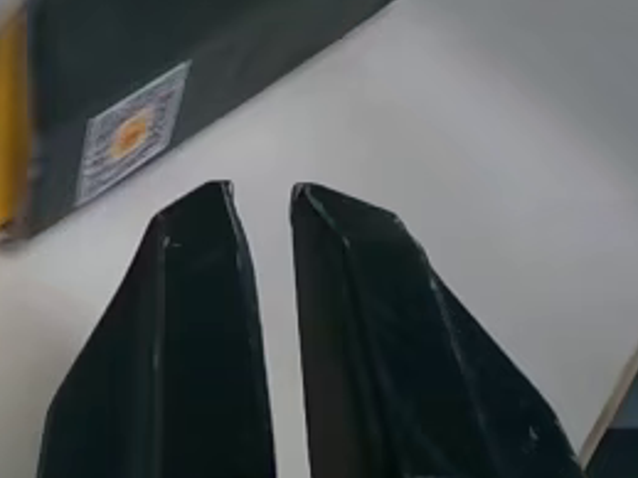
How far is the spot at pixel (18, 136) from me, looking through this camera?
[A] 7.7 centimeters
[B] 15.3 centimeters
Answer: B
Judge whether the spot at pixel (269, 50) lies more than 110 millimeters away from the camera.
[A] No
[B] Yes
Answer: B
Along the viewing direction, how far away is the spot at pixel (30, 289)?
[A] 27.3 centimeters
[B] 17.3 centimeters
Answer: B
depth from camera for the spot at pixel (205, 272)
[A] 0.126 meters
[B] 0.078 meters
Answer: B
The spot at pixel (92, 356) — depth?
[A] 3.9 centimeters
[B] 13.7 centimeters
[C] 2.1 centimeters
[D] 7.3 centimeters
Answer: D
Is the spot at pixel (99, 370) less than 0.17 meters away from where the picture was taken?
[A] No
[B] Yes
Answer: B
